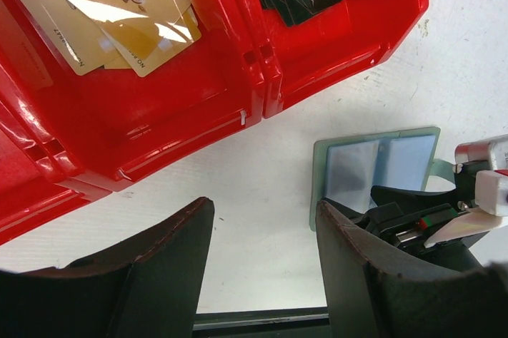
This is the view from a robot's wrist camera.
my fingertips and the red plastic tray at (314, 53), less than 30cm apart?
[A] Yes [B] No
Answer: [A]
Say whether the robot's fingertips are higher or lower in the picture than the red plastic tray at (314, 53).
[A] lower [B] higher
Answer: [A]
